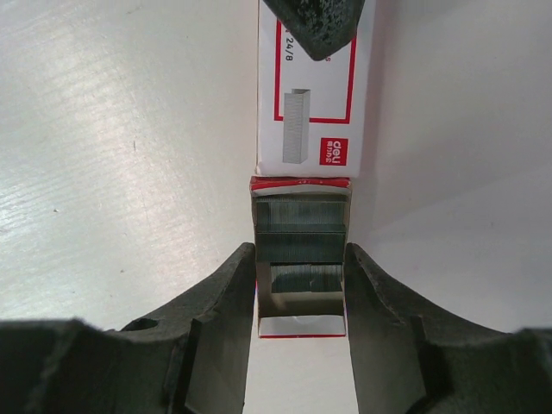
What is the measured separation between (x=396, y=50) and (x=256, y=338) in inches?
5.42

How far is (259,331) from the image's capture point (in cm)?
15.3

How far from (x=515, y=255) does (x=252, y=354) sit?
0.127 metres

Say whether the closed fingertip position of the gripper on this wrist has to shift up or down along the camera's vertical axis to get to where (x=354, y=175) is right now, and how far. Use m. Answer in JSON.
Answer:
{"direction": "up", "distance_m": 0.029}

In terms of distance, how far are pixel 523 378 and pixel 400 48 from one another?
0.411ft

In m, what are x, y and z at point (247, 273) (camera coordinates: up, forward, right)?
(-0.021, 0.116, -0.008)

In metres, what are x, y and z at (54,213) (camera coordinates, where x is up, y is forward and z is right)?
(-0.003, 0.166, -0.094)

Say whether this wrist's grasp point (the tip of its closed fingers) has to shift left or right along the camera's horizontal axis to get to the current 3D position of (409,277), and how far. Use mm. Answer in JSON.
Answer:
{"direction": "right", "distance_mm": 49}

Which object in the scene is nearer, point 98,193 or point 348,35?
point 348,35

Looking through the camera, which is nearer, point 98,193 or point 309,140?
point 309,140

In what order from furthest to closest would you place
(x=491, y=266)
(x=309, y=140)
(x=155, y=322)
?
(x=491, y=266) → (x=309, y=140) → (x=155, y=322)

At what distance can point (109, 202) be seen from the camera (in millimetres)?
162

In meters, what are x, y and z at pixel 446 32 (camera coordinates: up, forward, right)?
(0.063, 0.128, 0.061)

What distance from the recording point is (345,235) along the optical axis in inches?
5.54

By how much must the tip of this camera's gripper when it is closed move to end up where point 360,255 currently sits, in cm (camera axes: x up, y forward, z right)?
(0.1, -2.8, 1.8)

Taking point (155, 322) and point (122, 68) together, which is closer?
point (155, 322)

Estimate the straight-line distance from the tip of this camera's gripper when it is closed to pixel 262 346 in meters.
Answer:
0.059

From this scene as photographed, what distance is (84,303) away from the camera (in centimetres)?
17.9

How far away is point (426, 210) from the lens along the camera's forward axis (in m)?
0.149

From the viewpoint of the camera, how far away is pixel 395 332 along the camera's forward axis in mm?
65

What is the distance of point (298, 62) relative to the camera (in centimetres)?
12.5

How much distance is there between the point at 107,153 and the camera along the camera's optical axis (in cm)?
15.5

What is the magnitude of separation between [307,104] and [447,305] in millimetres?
109

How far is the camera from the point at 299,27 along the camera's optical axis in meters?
0.088

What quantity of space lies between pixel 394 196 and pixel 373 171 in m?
0.014

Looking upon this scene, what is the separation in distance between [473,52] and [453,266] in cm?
8.7

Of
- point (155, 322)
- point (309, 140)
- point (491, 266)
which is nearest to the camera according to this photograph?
point (155, 322)
